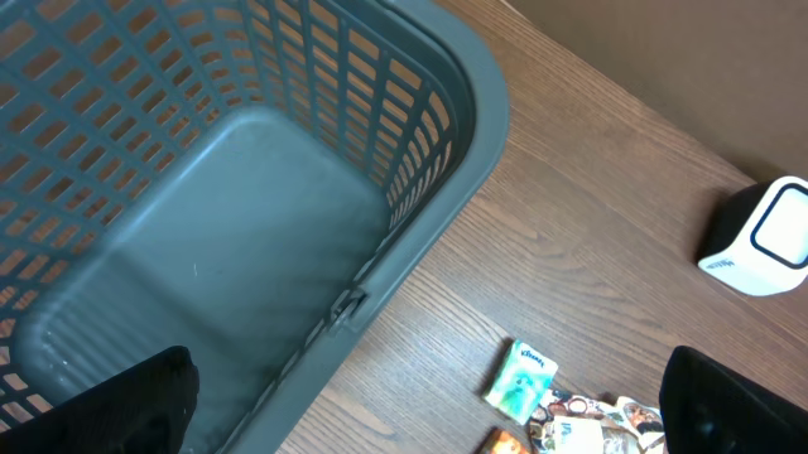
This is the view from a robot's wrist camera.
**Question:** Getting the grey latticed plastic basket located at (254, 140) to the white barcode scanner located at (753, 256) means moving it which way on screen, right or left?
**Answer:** right

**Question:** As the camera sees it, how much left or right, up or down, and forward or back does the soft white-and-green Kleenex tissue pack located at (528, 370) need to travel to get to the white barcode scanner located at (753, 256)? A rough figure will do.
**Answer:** 0.26 metres to the right, 0.12 metres up, 0.01 metres forward

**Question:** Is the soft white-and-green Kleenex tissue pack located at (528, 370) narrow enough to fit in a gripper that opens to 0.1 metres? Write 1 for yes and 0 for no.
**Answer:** 1

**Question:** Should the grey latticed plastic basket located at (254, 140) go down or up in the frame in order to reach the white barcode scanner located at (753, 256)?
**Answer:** down

